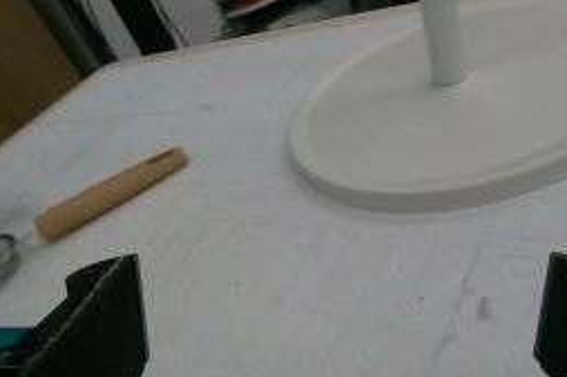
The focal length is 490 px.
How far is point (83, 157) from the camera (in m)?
0.466
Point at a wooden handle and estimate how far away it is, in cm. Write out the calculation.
Position in the image: (81, 208)
Edge pixels: (38, 232), (183, 152)
Apparent size = √((183 - 38)² + (232 - 152)²) = 166 px
Physical size ≈ 11.8 cm
Depth = focal length × physical size / apparent size = 490 × 11.8 / 166 = 34.8 cm
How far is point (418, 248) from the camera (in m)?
0.215
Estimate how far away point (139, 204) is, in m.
0.351
